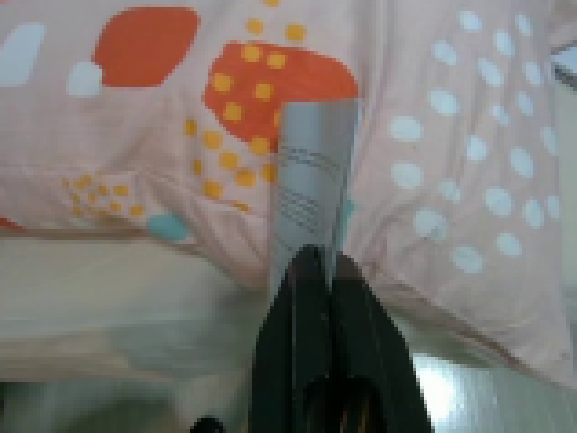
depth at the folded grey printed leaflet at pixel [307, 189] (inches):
5.1
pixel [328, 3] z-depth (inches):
7.8
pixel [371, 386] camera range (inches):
2.6
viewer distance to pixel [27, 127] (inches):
9.8
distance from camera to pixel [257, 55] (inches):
7.7
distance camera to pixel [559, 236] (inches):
7.8
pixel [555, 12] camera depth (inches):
12.8
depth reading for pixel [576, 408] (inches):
26.2
